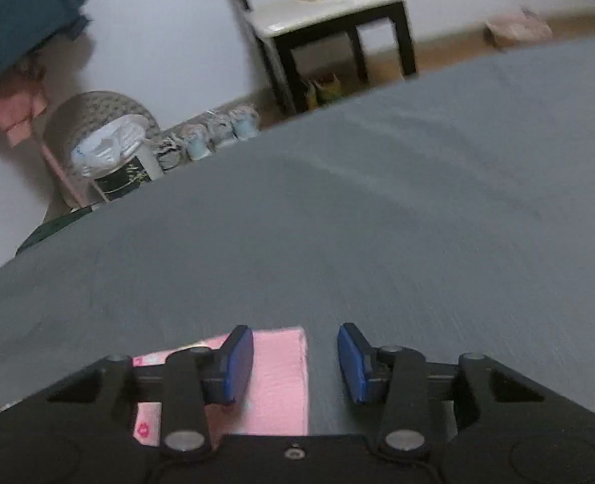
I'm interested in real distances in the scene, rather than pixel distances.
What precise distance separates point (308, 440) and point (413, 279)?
12.5cm

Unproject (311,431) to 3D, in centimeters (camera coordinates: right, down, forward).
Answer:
(0.5, 6.8, 12.3)

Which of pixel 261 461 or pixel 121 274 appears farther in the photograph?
pixel 121 274

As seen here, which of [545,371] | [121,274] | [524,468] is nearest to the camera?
[524,468]

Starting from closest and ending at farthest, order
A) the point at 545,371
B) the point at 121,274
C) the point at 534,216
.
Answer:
the point at 545,371, the point at 534,216, the point at 121,274

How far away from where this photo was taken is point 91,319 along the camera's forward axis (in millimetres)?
216

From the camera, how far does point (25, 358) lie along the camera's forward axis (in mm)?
211

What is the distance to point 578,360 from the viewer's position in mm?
117

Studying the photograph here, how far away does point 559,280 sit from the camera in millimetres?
143

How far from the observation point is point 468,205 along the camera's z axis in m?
0.189

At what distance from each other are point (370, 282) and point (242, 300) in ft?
0.219

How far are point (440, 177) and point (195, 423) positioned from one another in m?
0.194

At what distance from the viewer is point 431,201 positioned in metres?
0.199

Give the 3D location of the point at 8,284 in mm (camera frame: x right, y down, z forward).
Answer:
(-284, 41, 286)

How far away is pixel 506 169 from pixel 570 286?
0.285 feet

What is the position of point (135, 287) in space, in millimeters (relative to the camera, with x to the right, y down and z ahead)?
(-104, 29, 224)

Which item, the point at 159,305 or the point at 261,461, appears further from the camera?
the point at 159,305

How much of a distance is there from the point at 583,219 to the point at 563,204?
0.015 meters

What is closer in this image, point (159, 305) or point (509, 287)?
point (509, 287)

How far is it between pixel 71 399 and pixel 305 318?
119 millimetres

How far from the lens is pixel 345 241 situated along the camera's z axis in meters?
0.199

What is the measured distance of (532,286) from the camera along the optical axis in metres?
0.146

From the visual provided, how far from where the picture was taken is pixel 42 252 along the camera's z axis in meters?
0.297
